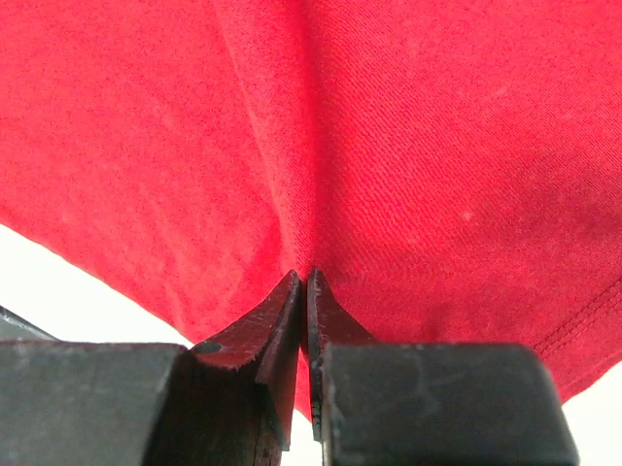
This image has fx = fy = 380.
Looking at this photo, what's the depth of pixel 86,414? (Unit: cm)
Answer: 3.0cm.
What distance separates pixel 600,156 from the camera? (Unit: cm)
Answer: Around 13.9cm.
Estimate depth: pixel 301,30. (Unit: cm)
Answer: I'd estimate 14.1cm.
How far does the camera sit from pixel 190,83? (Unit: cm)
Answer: I'd say 16.5cm.
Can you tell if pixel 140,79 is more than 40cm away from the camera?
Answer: No.
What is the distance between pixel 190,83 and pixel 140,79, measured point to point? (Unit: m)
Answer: It's about 0.025m.
